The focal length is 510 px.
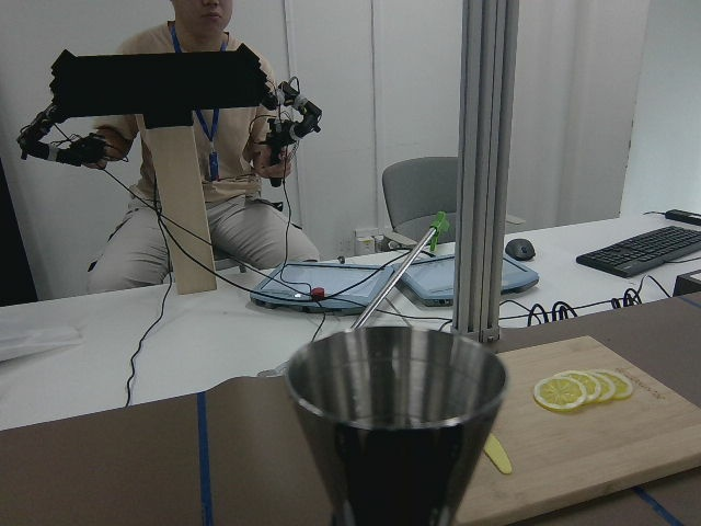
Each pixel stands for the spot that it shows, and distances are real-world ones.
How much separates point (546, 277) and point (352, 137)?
158.8 cm

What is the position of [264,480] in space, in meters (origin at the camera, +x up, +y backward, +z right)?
(-0.220, -0.521, -0.089)

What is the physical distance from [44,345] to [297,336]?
492mm

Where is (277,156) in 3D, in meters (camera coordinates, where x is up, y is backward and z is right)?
(0.284, -1.319, -0.190)

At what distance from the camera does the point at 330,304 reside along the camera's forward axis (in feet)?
3.559

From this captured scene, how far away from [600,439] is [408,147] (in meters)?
2.325

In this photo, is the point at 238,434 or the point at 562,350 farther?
the point at 562,350

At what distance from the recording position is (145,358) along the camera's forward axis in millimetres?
961

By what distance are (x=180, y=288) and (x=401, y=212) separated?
3.748 feet

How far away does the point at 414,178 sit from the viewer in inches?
83.84

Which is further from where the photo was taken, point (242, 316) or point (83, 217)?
point (83, 217)

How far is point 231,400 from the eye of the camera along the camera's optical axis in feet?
2.120

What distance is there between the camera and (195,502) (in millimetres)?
498

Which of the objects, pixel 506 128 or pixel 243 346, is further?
pixel 243 346

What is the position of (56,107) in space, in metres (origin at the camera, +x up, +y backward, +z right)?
(0.327, -1.050, -0.609)

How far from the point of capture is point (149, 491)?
1.685ft

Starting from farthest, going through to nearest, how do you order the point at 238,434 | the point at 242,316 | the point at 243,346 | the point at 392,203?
the point at 392,203 > the point at 242,316 > the point at 243,346 > the point at 238,434

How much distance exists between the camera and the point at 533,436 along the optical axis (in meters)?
0.539

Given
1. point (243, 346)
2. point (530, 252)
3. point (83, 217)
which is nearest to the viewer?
point (243, 346)

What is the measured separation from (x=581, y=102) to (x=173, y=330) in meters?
2.243

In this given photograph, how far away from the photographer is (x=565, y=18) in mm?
2405

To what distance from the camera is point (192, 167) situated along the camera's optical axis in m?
1.154

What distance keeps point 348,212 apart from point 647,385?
7.185 ft
